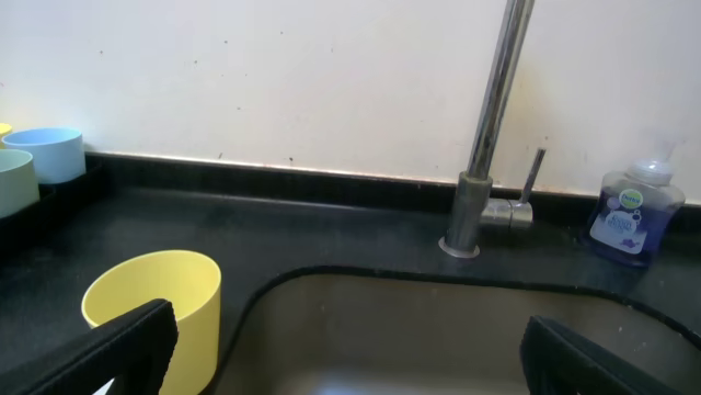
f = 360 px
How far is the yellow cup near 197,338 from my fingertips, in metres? 0.163 m
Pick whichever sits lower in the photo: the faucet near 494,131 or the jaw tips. the jaw tips
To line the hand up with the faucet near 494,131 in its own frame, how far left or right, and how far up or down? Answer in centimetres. right 14.8 cm and down 4.0 cm
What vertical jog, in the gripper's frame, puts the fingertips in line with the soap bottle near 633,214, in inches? down 5.2 in
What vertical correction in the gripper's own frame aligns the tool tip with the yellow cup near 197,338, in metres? down 0.106 m
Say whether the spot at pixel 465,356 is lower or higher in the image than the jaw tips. lower
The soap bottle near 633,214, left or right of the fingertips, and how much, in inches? right 12.6 in
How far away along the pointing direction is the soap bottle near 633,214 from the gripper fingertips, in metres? 0.284 m
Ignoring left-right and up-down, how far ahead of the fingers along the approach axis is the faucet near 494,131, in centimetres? 29.6 cm
